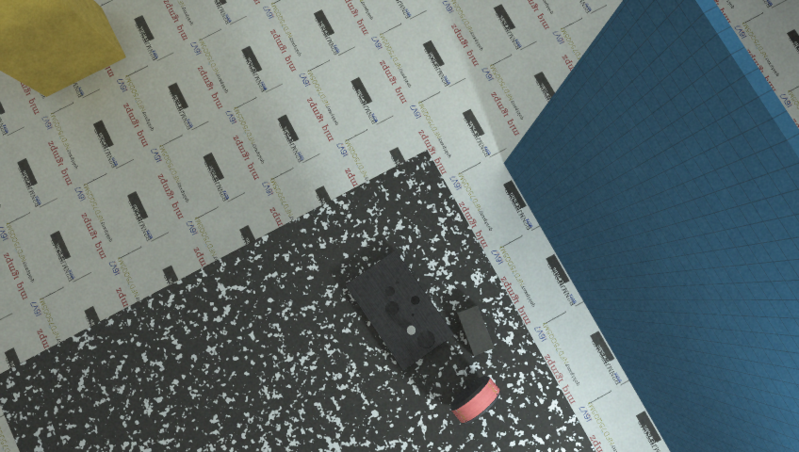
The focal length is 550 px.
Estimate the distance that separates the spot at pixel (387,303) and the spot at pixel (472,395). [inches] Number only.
8.5
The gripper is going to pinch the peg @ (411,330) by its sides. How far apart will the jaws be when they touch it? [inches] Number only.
0.6
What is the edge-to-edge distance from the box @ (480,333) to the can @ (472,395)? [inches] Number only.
1.4
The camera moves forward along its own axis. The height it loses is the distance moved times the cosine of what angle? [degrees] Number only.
8
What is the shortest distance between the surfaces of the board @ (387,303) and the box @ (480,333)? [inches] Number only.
0.7
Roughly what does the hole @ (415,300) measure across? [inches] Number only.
0.6
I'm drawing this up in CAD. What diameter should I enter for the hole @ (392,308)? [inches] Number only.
1.0
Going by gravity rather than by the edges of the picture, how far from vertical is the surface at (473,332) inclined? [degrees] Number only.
90
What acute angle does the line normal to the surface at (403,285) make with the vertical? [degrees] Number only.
1
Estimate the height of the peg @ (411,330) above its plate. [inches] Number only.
0.9
